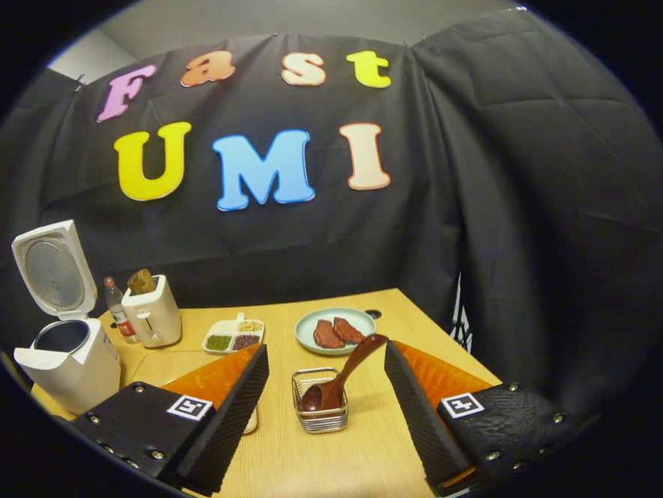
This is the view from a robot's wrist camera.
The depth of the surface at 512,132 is 50.6 centimetres.
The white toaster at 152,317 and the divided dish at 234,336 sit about 22.0 centimetres from each other.
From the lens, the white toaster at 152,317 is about 44.4 centimetres away.
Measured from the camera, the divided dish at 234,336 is 54.1 centimetres away.
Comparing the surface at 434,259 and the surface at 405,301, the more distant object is the surface at 434,259.
